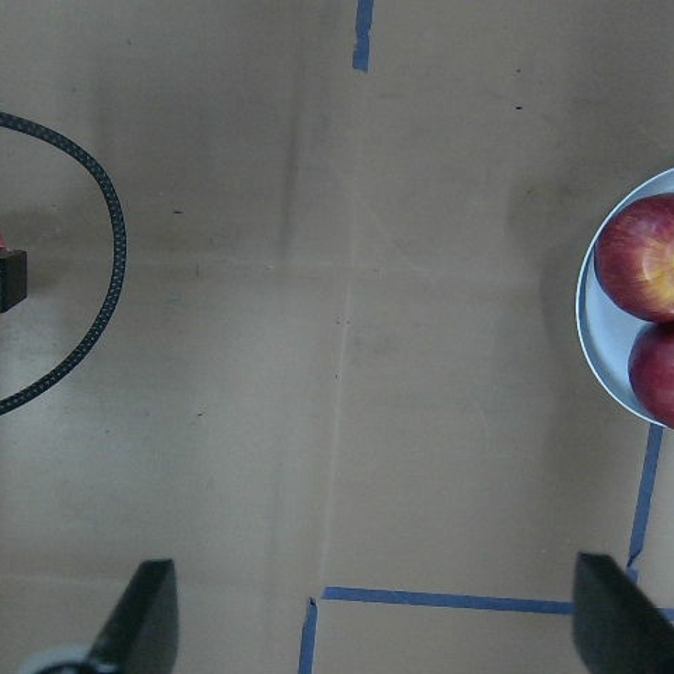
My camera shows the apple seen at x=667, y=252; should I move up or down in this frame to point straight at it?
up
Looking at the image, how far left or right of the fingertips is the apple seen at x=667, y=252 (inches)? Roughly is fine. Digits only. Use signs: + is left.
-7
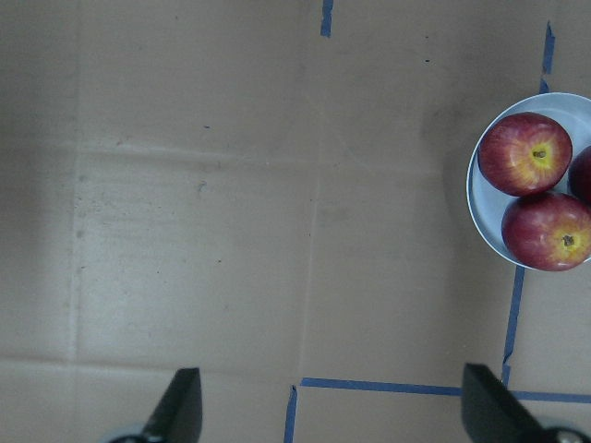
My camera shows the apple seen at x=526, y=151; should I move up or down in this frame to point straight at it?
up
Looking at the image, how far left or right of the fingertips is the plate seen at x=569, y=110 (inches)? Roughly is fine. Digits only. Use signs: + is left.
-11
